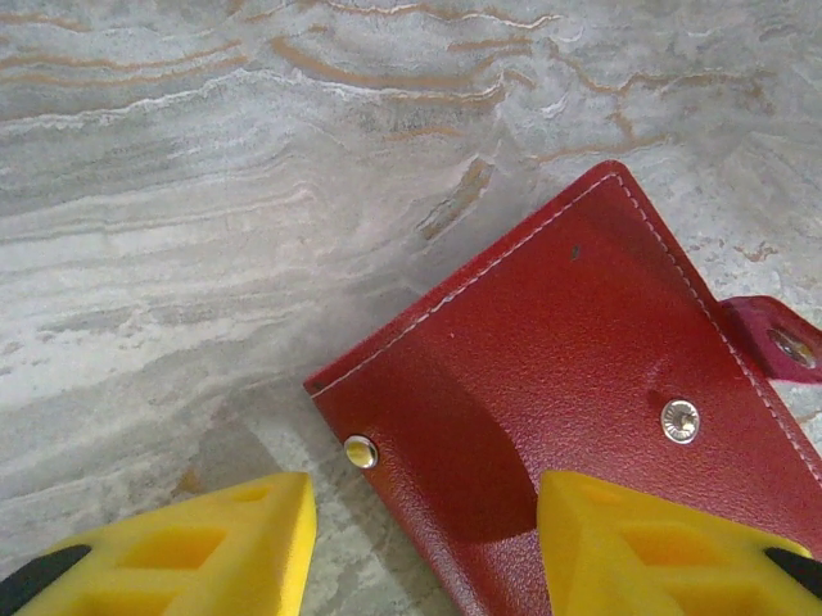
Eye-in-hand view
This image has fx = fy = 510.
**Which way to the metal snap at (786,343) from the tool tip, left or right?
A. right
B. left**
A. right

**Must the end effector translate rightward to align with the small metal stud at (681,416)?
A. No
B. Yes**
B. Yes

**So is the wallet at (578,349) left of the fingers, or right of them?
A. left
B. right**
B. right

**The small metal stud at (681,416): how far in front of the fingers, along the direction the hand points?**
1.5 centimeters

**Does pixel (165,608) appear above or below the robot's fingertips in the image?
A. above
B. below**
B. below

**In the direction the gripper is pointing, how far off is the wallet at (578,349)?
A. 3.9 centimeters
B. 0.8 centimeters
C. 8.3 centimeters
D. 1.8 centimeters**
D. 1.8 centimeters

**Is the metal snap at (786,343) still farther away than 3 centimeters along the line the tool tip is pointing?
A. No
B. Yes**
A. No

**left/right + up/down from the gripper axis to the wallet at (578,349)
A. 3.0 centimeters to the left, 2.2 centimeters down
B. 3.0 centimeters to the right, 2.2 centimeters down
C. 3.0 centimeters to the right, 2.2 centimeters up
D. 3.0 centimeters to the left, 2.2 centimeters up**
C. 3.0 centimeters to the right, 2.2 centimeters up

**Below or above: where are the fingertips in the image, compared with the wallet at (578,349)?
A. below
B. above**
A. below

